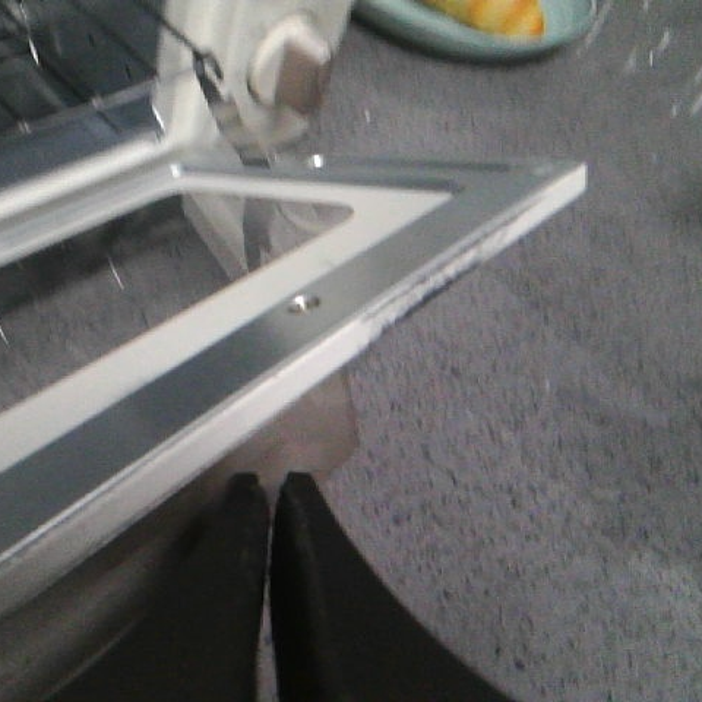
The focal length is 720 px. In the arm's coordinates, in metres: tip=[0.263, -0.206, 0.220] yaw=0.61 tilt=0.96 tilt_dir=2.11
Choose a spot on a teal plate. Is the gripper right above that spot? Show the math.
Teal plate: at (410, 21)
Where the gripper would land: (219, 654)
Error right in the image ≈ 0.092 m
Error up in the image ≈ 0.339 m
Image right, in the arm's axes = (cos(yaw), sin(yaw)) = (cos(0.61), sin(0.61)) = (0.820, 0.573)
Image up, in the arm's axes = (-sin(yaw), cos(yaw)) = (-0.573, 0.820)
Move = error right · image right + error up · image up = 0.092 · (0.820, 0.573) + 0.339 · (-0.573, 0.820) = (-0.119, 0.331) m
Target = tip + move = (0.263, -0.206) + (-0.119, 0.331) = (0.144, 0.125) m
Distance to move = √((-0.119)² + 0.331²) = 0.352 m
Lined up (within 0.02 m)? 0.352 ≥ 0.02, so no
